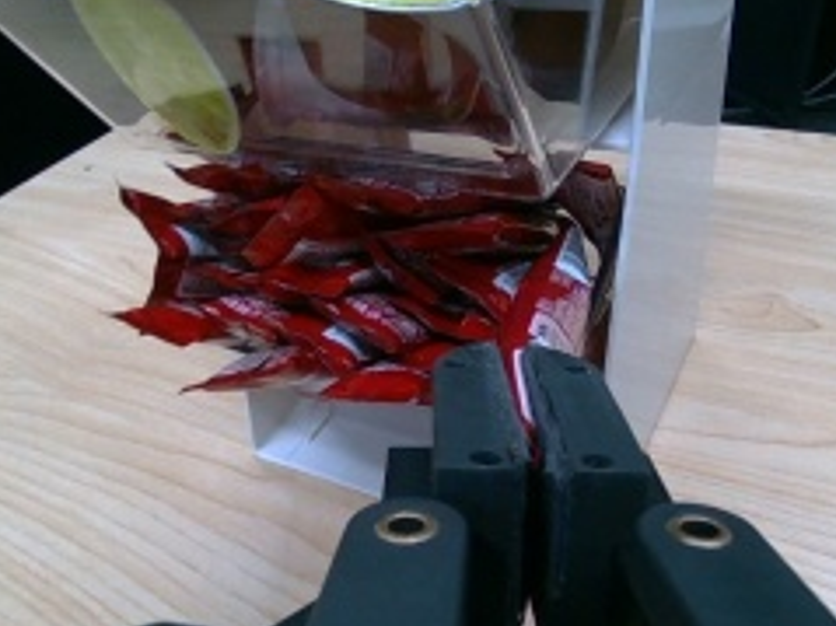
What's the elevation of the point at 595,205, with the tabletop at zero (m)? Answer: 0.111
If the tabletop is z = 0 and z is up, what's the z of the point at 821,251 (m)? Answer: 0.000
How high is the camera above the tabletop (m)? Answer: 0.210
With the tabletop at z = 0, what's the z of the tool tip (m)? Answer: 0.129
